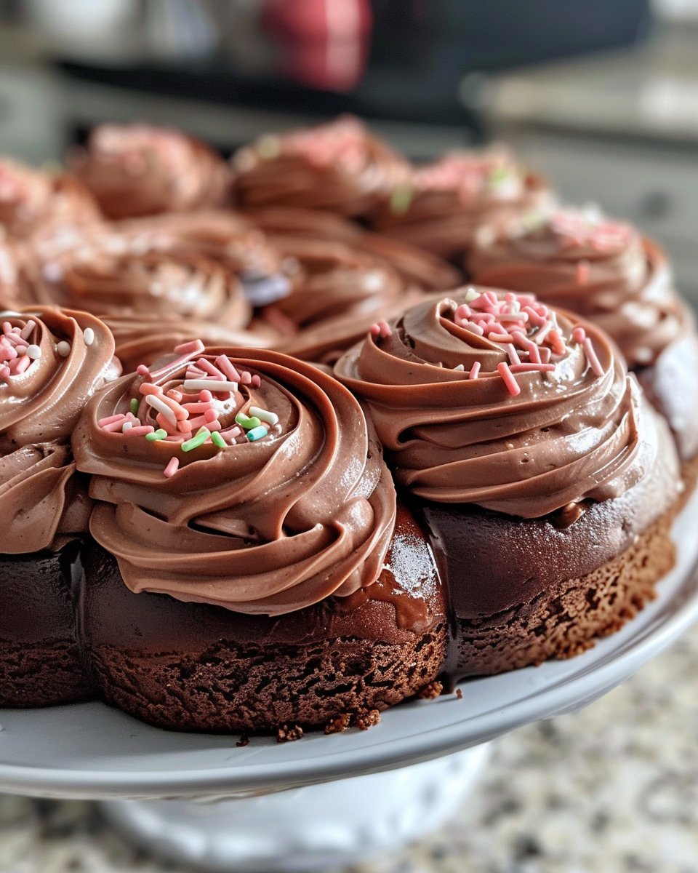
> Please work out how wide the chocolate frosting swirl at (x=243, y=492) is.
Approximately 2.3 inches.
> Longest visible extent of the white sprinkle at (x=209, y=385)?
Approximately 0.4 inches.
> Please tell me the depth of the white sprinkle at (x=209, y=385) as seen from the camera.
Approximately 11.3 inches.
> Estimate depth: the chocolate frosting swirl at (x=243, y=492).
Approximately 10.7 inches.
